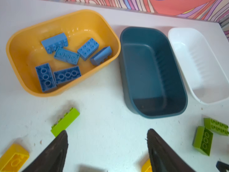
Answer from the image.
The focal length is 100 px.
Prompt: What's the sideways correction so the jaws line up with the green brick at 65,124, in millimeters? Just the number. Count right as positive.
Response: -87

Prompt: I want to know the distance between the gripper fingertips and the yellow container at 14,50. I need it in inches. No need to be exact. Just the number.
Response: 11

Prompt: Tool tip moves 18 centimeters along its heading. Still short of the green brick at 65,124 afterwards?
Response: no

